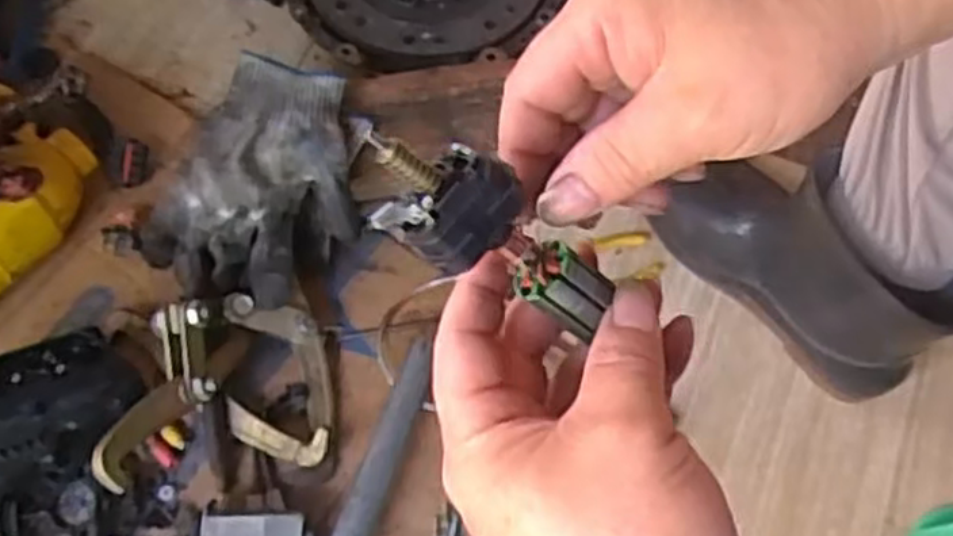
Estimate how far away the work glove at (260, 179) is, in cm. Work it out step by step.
Edge pixels: (333, 73), (195, 296)
True size ≈ 19.7 cm
Apparent size = √((333 - 195)² + (296 - 73)²) = 262 px
Focal length ≈ 960 px
Distance = focal length · true size / apparent size = 960 · 19.7 / 262 = 72.2 cm
